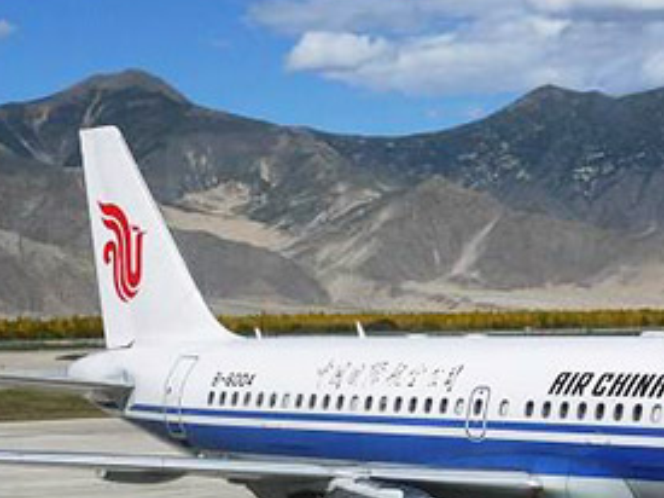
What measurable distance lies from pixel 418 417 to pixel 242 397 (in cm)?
454

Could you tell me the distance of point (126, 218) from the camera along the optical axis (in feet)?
123

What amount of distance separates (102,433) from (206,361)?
32039 millimetres

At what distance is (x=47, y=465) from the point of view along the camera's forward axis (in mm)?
27826

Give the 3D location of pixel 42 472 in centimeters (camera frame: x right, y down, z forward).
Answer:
(-801, 618, 5205)

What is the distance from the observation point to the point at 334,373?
3204 cm

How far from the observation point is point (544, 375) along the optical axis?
28510 millimetres

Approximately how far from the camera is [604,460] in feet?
88.1

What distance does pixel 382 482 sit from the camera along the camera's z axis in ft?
90.0

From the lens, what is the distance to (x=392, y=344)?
106 feet

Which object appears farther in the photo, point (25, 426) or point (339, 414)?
point (25, 426)

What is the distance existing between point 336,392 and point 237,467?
14.7ft

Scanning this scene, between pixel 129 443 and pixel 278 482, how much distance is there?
33.0 meters

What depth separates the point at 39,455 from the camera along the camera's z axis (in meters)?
28.3

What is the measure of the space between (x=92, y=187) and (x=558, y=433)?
14.0m

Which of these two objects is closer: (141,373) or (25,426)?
(141,373)

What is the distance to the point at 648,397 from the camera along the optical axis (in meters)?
26.7

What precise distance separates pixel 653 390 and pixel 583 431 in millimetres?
1235

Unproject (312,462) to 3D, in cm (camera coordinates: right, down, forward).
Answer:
(-31, 349, 3072)

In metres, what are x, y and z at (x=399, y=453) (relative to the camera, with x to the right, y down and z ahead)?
(1.08, 3.26, 29.98)
